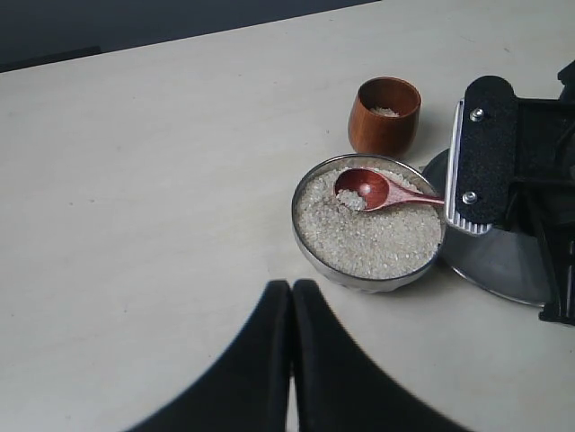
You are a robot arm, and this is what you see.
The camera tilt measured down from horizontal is 55 deg.
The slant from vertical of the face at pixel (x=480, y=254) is 88 deg.
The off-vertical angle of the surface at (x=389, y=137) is 3 deg.
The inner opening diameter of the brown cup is 66 millimeters.
